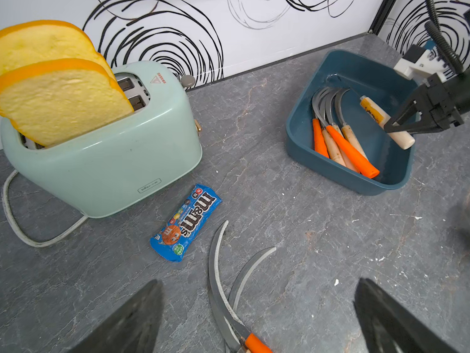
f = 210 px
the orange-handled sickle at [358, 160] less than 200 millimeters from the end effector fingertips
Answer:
no
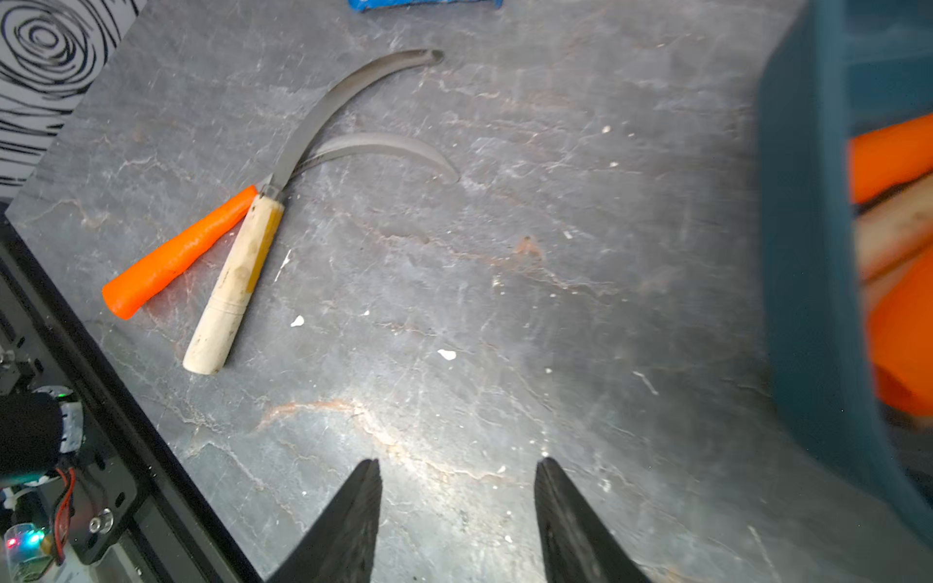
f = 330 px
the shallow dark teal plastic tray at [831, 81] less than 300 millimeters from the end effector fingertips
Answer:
yes
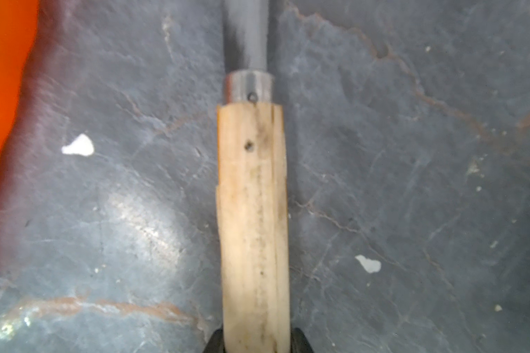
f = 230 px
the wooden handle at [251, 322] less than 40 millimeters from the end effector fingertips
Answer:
yes
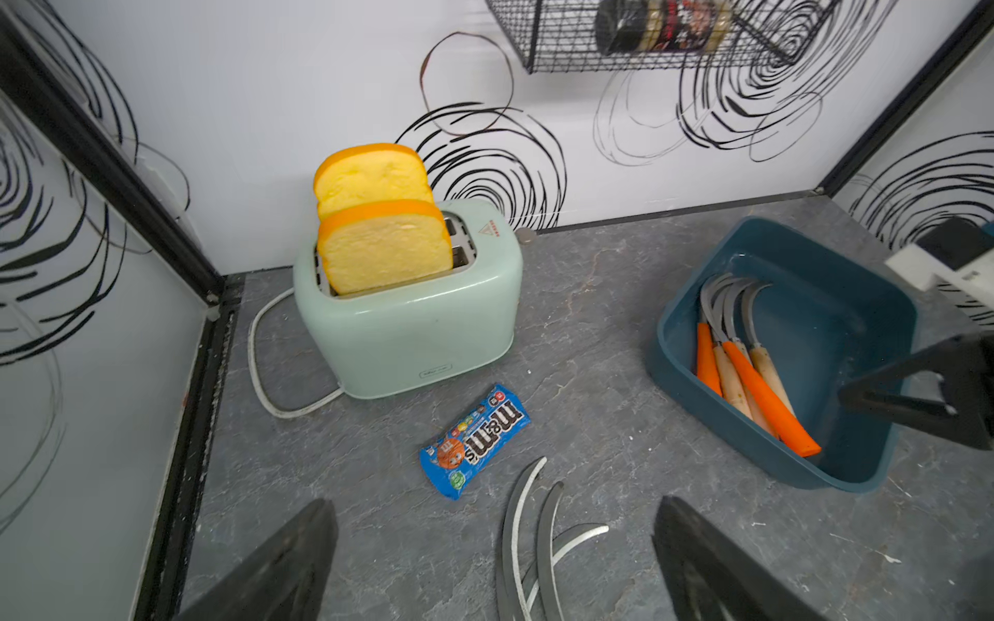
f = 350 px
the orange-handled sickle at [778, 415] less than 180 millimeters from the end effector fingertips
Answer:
no
